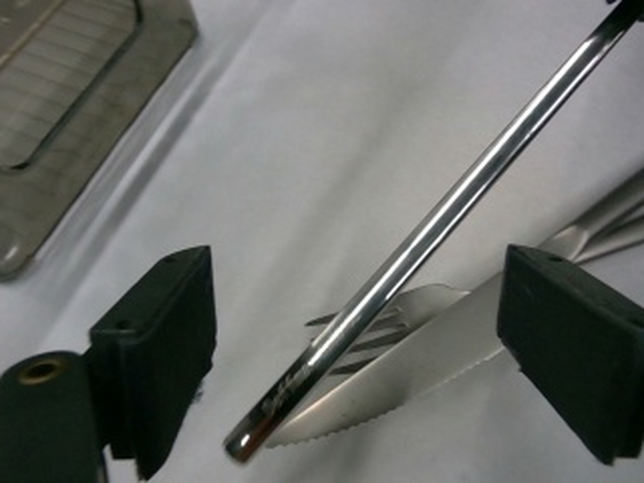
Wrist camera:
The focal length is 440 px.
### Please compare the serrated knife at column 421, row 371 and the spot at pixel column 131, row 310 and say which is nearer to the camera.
The spot at pixel column 131, row 310

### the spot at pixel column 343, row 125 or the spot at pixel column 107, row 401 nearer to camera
The spot at pixel column 107, row 401

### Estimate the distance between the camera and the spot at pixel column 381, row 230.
0.173 meters

